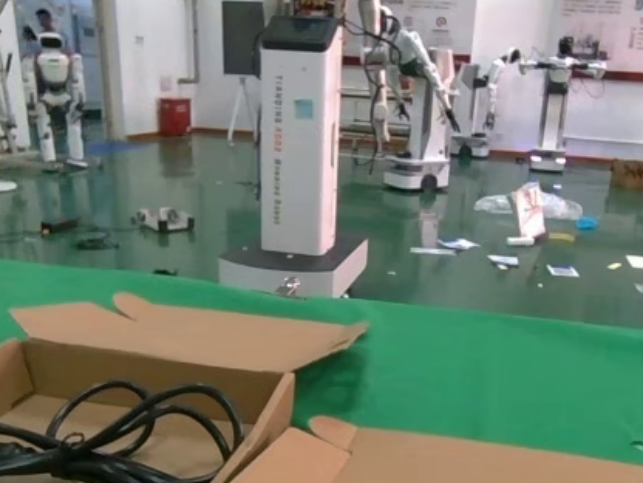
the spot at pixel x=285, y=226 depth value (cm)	272.9
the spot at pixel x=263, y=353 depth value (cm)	56.3
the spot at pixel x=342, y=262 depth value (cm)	268.9
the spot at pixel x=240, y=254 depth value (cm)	272.5
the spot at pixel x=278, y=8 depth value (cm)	282.9
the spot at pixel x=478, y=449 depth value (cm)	46.4
